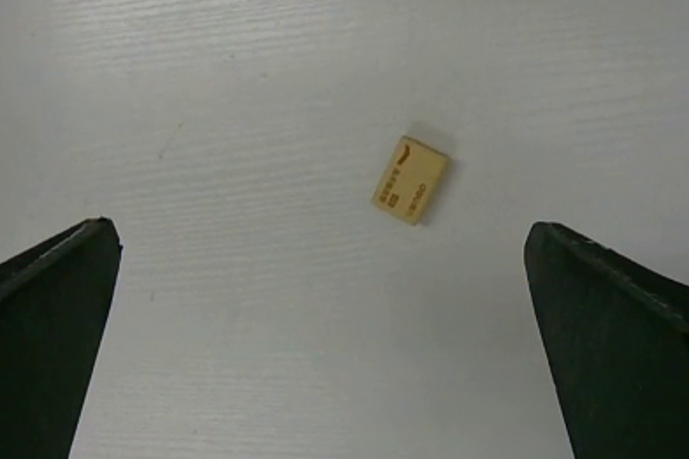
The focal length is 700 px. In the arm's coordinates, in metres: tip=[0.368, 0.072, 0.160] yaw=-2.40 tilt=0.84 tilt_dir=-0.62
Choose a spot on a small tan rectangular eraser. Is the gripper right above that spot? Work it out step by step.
Small tan rectangular eraser: at (415, 169)
Going straight down, the gripper lands at: (401, 176)
Error right in the image ≈ 0.006 m
Error up in the image ≈ 0.003 m
Image right, in the arm's axes = (cos(yaw), sin(yaw)) = (cos(-2.40), sin(-2.40)) = (-0.737, -0.675)
Image up, in the arm's axes = (-sin(yaw), cos(yaw)) = (0.675, -0.737)
Move = error right * image right + error up * image up = 0.006 * (-0.737, -0.675) + 0.003 * (0.675, -0.737) = (-0.002, -0.006) m
Target = tip + move = (0.368, 0.072) + (-0.002, -0.006) = (0.366, 0.066) m
Distance to move = sqrt((-0.002)^2 + (-0.006)^2) = 0.006 m
Lined up (within 0.02 m)? 0.006 < 0.02, so yes
